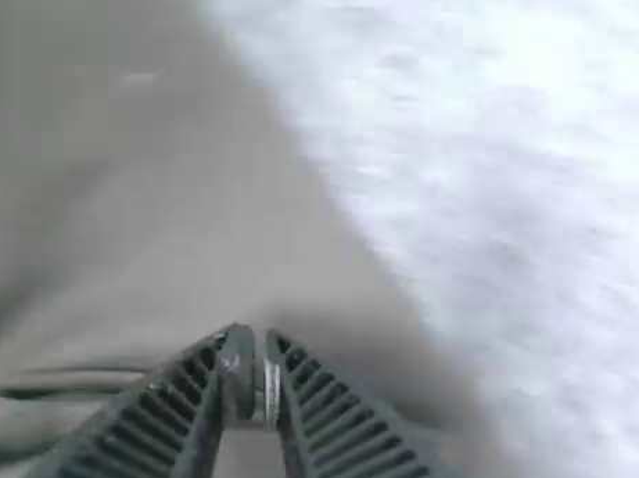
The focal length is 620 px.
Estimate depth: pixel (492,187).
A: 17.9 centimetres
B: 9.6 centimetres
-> A
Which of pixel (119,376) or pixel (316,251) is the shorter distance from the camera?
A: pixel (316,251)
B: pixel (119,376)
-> B
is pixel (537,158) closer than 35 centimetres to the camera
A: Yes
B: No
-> A
